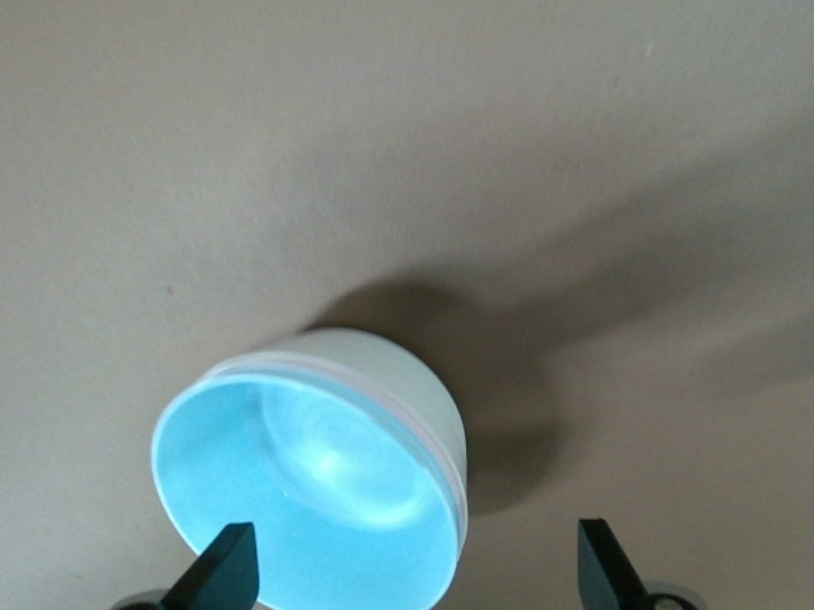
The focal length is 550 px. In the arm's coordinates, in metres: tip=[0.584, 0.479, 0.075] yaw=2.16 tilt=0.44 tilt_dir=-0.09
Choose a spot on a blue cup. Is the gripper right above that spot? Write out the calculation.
Blue cup: at (423, 421)
Spot straight below the gripper: (441, 479)
Gap right in the image ≈ -0.008 m
Gap up in the image ≈ 0.019 m
Image right, in the arm's axes = (cos(yaw), sin(yaw)) = (cos(2.16), sin(2.16)) = (-0.556, 0.831)
Image up, in the arm's axes = (-sin(yaw), cos(yaw)) = (-0.831, -0.556)
Move = gap right × image right + gap up × image up = -0.008 × (-0.556, 0.831) + 0.019 × (-0.831, -0.556) = (-0.011, -0.017) m
Goal = tip + move = (0.584, 0.479) + (-0.011, -0.017) = (0.573, 0.462) m
Length of the move = √((-0.011)² + (-0.017)²) = 0.02025 m
Lined up (within 0.02 m)? 0.02025 ≥ 0.02, so no
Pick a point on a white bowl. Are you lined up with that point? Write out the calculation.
White bowl: at (373, 369)
Spot straight below the gripper: (441, 479)
Gap right in the image ≈ -0.027 m
Gap up in the image ≈ 0.033 m
Image right, in the arm's axes = (cos(yaw), sin(yaw)) = (cos(2.16), sin(2.16)) = (-0.556, 0.831)
Image up, in the arm's axes = (-sin(yaw), cos(yaw)) = (-0.831, -0.556)
Move = gap right × image right + gap up × image up = -0.027 × (-0.556, 0.831) + 0.033 × (-0.831, -0.556) = (-0.012, -0.041) m
Goal = tip + move = (0.584, 0.479) + (-0.012, -0.041) = (0.572, 0.438) m
Length of the move = √((-0.012)² + (-0.041)²) = 0.043 m
Lined up (within 0.02 m)? 0.043 ≥ 0.02, so no
